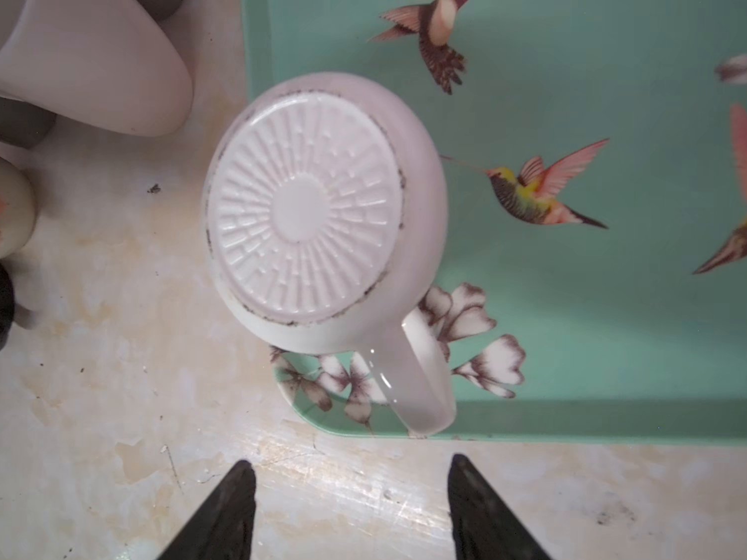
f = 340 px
what's the side-to-side gap from the fingers to the mug located at (327, 202)
left: 5 mm

how far is the mug located at (327, 202) in front of gripper along the direction its pointing
47 mm

Give the fingertip-relative position of the handle located at (400, 352), gripper frame.
right: 18 mm, up: 19 mm and forward: 28 mm

